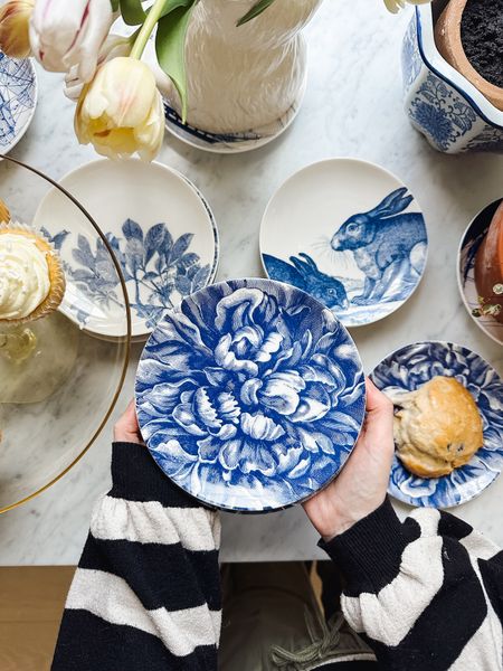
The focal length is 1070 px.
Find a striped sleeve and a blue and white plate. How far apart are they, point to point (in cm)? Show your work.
Striped sleeve: pixel (144, 577), depth: about 80.3 cm
Blue and white plate: pixel (249, 395), depth: about 83.7 cm
Gap across the image: about 15.6 cm
Depth gap = 83.7 - 80.3 = 3.4 cm
Distance = sqrt(gap across the image^2 + depth gap^2) = sqrt(15.6^2 + 3.4^2) = 16.0 cm
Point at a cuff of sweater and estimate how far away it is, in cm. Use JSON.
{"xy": [369, 550], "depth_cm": 81.7}
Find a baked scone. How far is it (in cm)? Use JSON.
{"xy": [437, 427], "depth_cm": 87.1}
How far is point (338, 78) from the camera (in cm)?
92.0
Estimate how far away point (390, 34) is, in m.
0.918
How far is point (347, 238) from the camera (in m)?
0.907
